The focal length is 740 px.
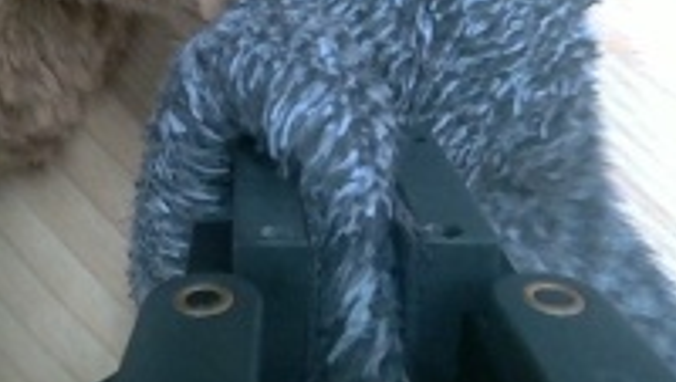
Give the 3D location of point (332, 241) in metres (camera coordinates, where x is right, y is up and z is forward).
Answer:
(-0.001, -0.006, 0.085)

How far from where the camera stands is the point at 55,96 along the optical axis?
0.16 meters

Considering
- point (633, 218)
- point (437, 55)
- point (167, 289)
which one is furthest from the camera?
point (633, 218)

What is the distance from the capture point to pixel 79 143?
0.17 metres

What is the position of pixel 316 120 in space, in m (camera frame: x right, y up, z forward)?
(-0.003, 0.009, 0.091)

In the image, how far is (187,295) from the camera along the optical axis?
73 mm

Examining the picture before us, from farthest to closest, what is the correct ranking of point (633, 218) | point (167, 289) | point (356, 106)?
1. point (633, 218)
2. point (356, 106)
3. point (167, 289)

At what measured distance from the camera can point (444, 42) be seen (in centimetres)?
11.6

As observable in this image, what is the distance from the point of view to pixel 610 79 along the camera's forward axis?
0.605 feet

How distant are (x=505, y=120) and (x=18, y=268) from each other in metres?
0.11

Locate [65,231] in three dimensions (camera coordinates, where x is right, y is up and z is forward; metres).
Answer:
(-0.062, -0.009, 0.164)

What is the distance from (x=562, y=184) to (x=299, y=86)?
6.0 centimetres

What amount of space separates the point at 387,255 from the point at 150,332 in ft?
0.10

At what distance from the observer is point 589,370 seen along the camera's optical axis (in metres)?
0.07

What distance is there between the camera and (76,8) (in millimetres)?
158

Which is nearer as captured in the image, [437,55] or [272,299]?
[272,299]

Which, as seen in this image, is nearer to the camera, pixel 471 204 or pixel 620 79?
pixel 471 204

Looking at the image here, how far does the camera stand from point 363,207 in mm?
86

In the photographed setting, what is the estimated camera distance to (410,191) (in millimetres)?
88

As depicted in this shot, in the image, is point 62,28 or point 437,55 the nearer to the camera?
point 437,55

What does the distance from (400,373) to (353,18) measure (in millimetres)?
54
